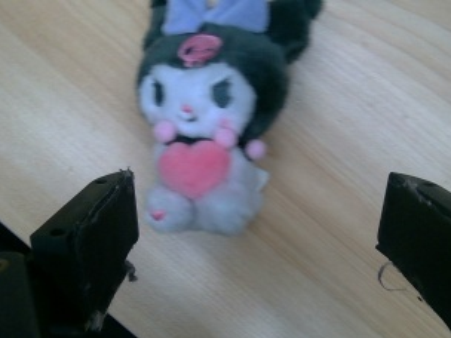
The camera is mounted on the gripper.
Operator: how far away is the small plush toy located at (221, 48) from the pink heart located at (193, 166)
A. 11.1 cm B. 5.1 cm
Robot: B
Operator: How wide is the pink heart where the fingers would close on it?
A. 4.9 cm B. 8.0 cm C. 2.9 cm D. 1.8 cm
Robot: C
Operator: depth of the small plush toy
A. 24.8 cm B. 13.5 cm C. 7.3 cm
Robot: B
